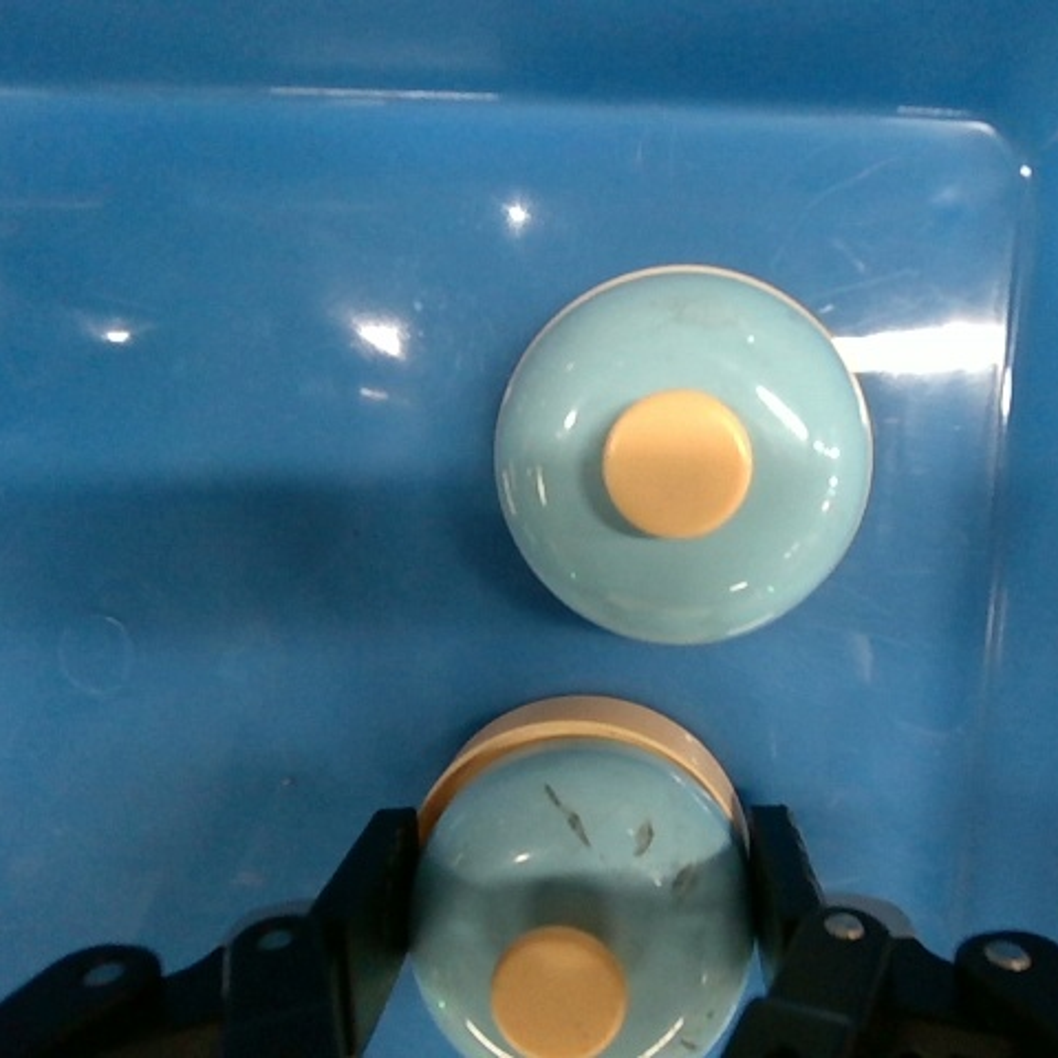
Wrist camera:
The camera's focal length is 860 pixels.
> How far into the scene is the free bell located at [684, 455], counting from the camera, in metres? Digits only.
0.113
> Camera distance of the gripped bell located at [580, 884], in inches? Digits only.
5.0
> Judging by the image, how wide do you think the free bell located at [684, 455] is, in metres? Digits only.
0.057
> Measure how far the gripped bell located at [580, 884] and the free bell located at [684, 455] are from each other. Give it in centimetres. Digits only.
6.5
